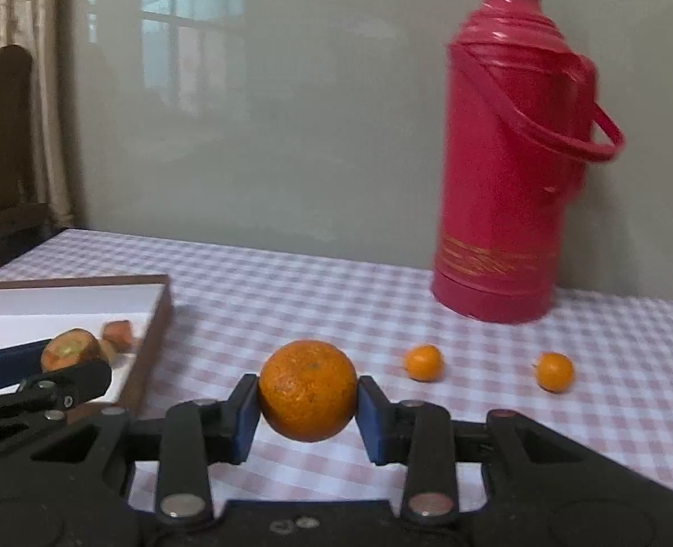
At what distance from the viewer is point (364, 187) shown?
0.582 m

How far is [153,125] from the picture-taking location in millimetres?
638

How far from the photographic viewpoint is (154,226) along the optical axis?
71.4 centimetres

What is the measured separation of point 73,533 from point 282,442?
0.820ft

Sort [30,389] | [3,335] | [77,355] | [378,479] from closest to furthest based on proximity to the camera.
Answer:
[30,389] → [77,355] → [378,479] → [3,335]

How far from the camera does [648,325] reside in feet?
1.378

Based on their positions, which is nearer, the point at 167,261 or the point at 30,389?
the point at 30,389

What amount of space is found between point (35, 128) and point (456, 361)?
845 mm

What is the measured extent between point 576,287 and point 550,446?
548mm

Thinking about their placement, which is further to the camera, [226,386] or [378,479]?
[226,386]

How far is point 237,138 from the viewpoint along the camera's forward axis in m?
0.608

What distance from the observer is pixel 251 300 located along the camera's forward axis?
47.5 cm

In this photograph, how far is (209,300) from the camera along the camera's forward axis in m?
0.472

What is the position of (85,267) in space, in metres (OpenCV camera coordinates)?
(-0.372, -0.011, 0.548)

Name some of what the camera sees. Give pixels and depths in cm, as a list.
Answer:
- white tray (37, 306): 40.2 cm
- red flask (511, 173): 37.8 cm
- mandarin (309, 391): 12.6 cm
- desk (630, 439): 26.0 cm

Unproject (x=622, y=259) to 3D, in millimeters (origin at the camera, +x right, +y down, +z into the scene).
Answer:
(409, -23, 499)

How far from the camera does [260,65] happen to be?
55.5 cm

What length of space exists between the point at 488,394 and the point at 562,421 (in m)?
0.069
